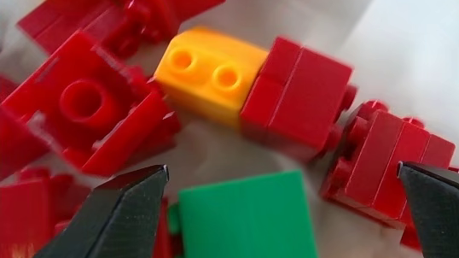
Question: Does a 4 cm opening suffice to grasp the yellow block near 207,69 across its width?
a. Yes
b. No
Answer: a. Yes

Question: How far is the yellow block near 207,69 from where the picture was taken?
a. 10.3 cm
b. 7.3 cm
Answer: a. 10.3 cm

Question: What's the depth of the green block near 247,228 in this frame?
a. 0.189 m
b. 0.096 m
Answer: b. 0.096 m

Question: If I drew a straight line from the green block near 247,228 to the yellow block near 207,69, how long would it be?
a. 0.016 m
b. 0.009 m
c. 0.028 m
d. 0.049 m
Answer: d. 0.049 m

